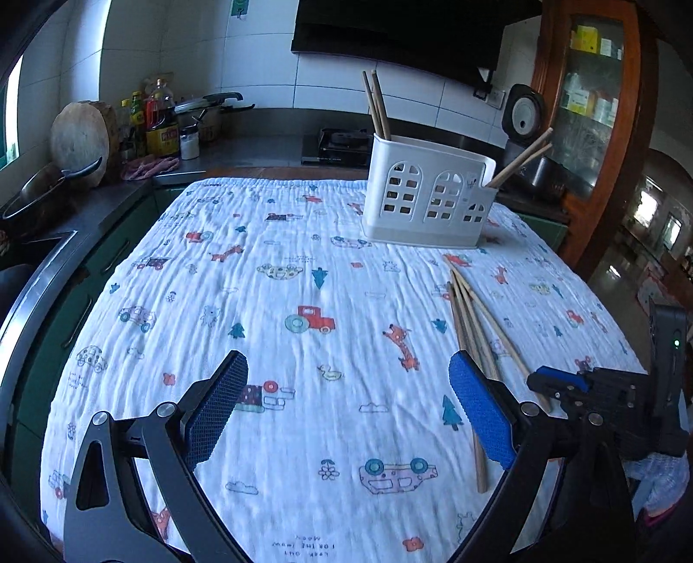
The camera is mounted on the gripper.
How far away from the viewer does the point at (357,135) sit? 870 millimetres.
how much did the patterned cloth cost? can't tell from the photo
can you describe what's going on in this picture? a gripper is reaching over a kitchen table covered with a cartoon-print cloth, with some sticks lying on it near a white basket and a second gripper off to the right.
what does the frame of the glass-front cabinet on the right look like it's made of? brown wood
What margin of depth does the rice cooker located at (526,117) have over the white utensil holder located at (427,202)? 560 millimetres.
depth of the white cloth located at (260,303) 256 millimetres.
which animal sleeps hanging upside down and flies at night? that would be a bat.
